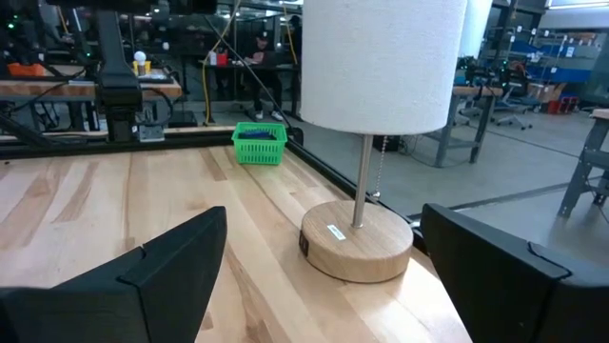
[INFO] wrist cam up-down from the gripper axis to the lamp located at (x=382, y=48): up: 6.1 cm
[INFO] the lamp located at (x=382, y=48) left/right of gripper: right
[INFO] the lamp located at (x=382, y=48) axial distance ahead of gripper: 17.5 cm
